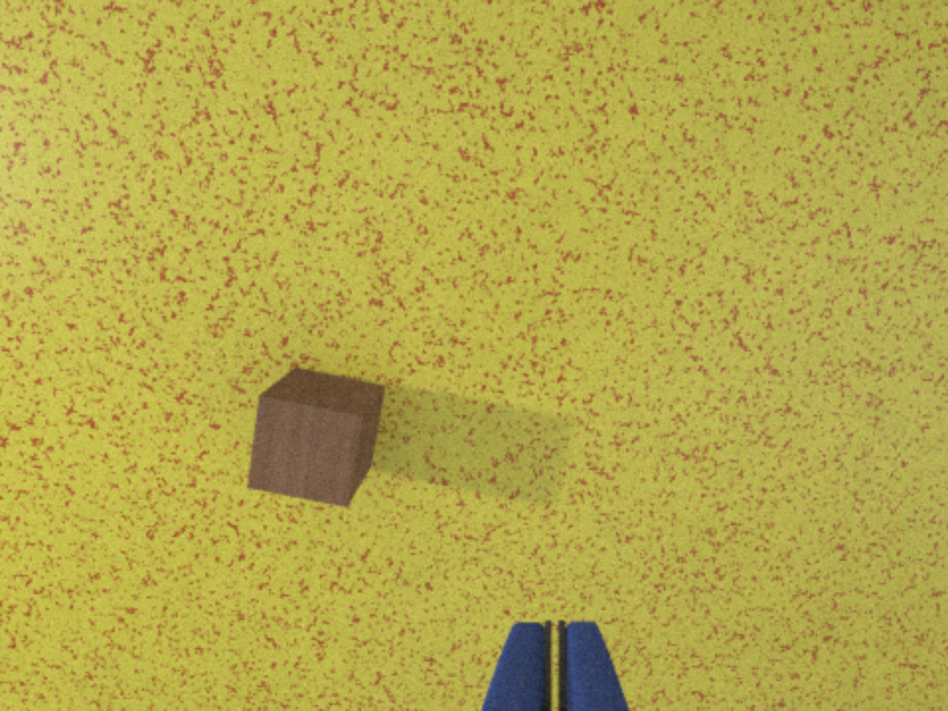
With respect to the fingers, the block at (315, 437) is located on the left.
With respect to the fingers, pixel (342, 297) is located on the left.
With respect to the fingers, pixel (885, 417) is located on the right.
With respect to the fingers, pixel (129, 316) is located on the left.
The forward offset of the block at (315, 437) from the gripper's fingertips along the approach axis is 10 centimetres.
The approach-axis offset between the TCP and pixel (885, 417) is 13 centimetres.
